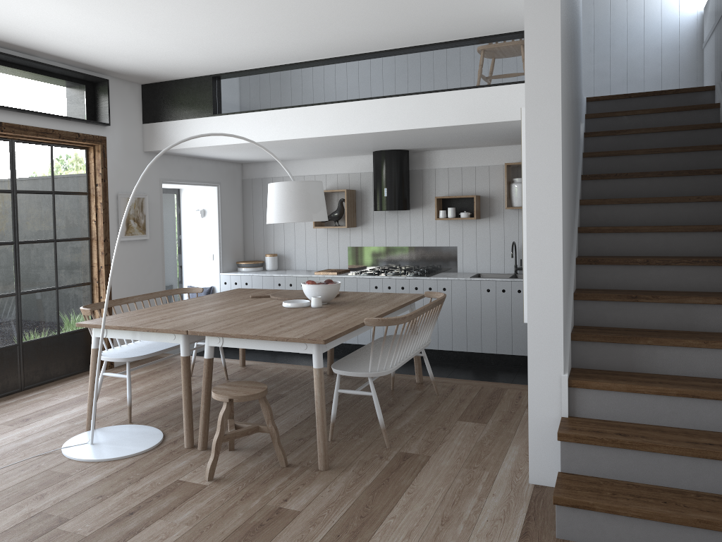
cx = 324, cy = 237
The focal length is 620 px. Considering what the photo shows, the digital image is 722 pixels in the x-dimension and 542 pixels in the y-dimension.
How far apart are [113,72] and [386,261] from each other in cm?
365

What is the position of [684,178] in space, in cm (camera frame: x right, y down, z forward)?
(252, -42, 438)

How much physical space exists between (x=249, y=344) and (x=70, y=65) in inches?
135

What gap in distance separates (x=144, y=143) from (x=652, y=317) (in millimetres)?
4994

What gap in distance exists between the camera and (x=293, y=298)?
5091mm

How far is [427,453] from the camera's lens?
373 centimetres

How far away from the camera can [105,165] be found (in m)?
6.02

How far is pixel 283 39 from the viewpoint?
4975mm

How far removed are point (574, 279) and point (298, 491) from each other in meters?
2.06

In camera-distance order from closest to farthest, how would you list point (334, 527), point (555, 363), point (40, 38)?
point (334, 527) < point (555, 363) < point (40, 38)

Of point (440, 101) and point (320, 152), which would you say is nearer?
point (440, 101)

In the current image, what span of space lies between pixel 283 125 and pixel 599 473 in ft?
13.0

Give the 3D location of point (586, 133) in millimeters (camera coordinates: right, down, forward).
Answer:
(2151, -853, 5123)

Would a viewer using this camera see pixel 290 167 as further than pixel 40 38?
Yes

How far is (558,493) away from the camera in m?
2.74

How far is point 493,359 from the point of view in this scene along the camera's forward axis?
6403mm

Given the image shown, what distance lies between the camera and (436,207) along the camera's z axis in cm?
691

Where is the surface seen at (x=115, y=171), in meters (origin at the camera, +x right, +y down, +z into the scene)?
(-2.07, -0.65, 6.15)

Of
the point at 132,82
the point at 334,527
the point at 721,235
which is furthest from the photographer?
the point at 132,82

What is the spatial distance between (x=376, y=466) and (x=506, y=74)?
3.22 m

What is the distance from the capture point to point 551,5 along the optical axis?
314 cm

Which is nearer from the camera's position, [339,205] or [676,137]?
[676,137]

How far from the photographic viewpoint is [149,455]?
381 cm
